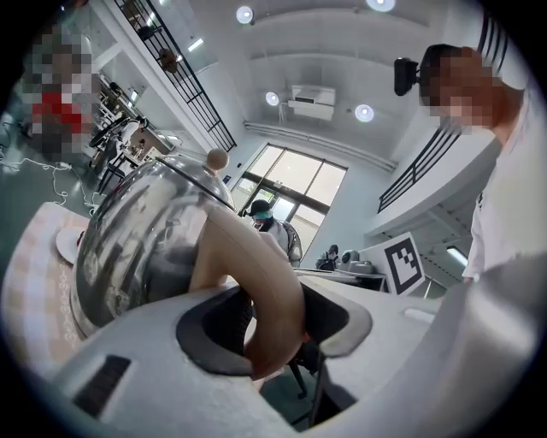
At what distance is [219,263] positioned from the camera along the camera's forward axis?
82 millimetres

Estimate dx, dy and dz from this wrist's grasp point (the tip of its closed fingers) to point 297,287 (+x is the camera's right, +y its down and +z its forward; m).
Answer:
(0.008, -0.005, -0.028)

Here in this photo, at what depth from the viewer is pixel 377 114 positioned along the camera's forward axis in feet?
8.203

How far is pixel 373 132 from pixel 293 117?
2.882m

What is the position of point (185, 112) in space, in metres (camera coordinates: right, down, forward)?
(-2.490, -2.928, 2.576)

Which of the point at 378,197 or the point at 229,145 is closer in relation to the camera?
the point at 378,197

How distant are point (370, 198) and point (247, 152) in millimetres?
4592

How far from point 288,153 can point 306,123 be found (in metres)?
1.380

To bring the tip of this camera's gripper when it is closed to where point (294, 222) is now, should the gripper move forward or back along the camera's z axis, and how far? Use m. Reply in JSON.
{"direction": "forward", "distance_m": 3.794}

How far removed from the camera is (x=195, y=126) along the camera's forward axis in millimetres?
3077

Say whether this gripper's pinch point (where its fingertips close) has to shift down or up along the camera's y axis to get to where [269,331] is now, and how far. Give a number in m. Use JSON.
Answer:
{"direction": "down", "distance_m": 0.027}

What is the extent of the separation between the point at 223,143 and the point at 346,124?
4.506 meters

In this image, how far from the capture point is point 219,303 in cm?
6.4

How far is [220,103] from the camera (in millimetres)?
3334

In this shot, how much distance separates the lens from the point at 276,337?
0.249 ft

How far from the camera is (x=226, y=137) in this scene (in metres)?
4.384

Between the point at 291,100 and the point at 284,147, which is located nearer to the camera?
the point at 291,100

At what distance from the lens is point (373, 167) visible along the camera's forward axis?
3.542m

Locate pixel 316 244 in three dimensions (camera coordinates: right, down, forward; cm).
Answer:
(114.8, 73.5, 335.6)

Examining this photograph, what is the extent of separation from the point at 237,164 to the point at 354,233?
4565 millimetres

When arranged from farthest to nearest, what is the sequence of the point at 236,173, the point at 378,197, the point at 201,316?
the point at 236,173 > the point at 378,197 > the point at 201,316

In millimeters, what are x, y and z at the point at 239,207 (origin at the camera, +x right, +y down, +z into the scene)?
(-1176, -331, 4308)

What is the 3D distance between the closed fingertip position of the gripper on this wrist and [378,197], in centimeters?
448.5

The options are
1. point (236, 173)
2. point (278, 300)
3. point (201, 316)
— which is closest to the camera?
point (201, 316)

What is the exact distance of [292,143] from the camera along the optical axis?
4459mm

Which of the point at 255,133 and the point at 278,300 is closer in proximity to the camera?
the point at 278,300

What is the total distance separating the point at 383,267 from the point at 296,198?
403.2 cm
